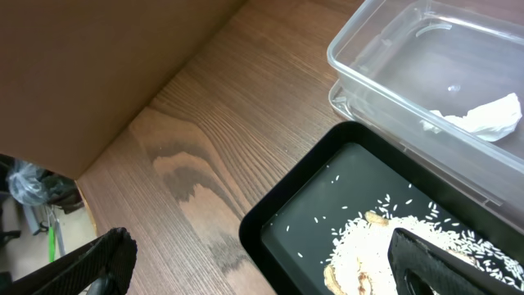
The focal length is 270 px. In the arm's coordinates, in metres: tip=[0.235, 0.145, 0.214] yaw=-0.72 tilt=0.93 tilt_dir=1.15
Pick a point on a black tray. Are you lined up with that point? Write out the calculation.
Black tray: at (352, 155)
Where the gripper would land if lowered vertically: (337, 258)
Error right in the image: about 0.029 m
Error up in the image: about 0.115 m
Image right, in the arm's axes = (cos(yaw), sin(yaw)) = (cos(-0.72), sin(-0.72)) = (0.752, -0.659)
Image up, in the arm's axes = (-sin(yaw), cos(yaw)) = (0.659, 0.752)
Move = error right * image right + error up * image up = 0.029 * (0.752, -0.659) + 0.115 * (0.659, 0.752) = (0.098, 0.067) m
New position = tip + move = (0.235, 0.145) + (0.098, 0.067) = (0.333, 0.212) m
Length of the move = sqrt(0.098^2 + 0.067^2) = 0.119 m
Lined up (within 0.02 m)? 0.119 >= 0.02, so no
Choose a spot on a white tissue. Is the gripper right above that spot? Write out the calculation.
White tissue: at (490, 121)
Where the gripper would land if lowered vertically: (337, 258)
Error right in the image: about 0.158 m
Error up in the image: about 0.117 m
Image right, in the arm's axes = (cos(yaw), sin(yaw)) = (cos(-0.72), sin(-0.72)) = (0.752, -0.659)
Image up, in the arm's axes = (-sin(yaw), cos(yaw)) = (0.659, 0.752)
Move = error right * image right + error up * image up = 0.158 * (0.752, -0.659) + 0.117 * (0.659, 0.752) = (0.196, -0.016) m
New position = tip + move = (0.235, 0.145) + (0.196, -0.016) = (0.431, 0.129) m
Length of the move = sqrt(0.196^2 + (-0.016)^2) = 0.197 m
Lined up (within 0.02 m)? 0.197 >= 0.02, so no
